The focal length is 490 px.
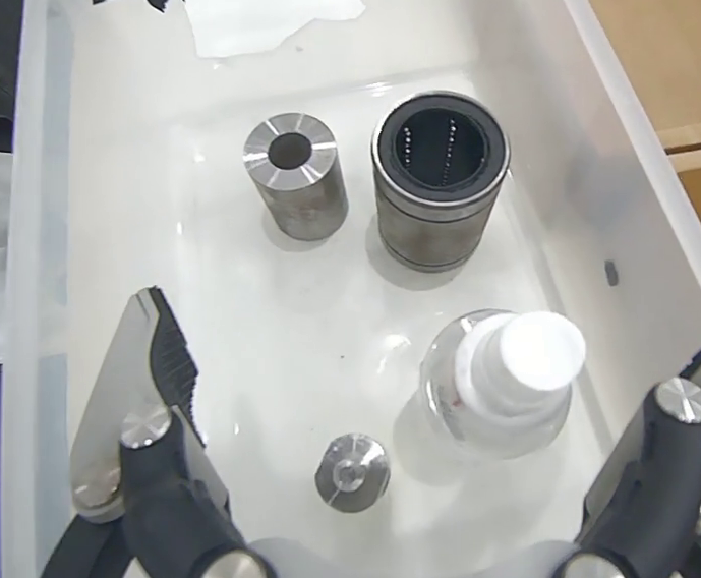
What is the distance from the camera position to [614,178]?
15.3 centimetres

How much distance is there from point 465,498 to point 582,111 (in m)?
0.164

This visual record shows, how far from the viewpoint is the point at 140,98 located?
263 millimetres

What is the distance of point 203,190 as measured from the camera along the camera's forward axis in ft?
0.862

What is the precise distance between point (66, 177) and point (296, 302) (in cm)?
10.3

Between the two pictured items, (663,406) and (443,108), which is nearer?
(663,406)

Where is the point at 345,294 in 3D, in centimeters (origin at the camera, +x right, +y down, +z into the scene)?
(-0.3, 0.3, 23.7)

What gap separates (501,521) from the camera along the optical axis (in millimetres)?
199

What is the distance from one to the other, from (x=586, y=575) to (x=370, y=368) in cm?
17.0

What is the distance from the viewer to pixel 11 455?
0.131 m

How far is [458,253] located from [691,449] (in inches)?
5.96

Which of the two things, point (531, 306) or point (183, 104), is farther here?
point (183, 104)

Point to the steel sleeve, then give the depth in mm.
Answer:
(297, 182), 200 mm

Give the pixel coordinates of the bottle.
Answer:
(506, 383)

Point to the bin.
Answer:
(25, 166)

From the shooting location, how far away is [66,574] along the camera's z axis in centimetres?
8.5

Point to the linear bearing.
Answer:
[435,186]

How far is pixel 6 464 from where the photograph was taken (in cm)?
13.0

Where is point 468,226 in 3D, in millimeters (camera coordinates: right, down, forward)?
(45, -24, 187)

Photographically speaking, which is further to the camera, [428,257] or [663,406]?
[428,257]

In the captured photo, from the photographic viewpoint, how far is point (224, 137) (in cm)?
27.2
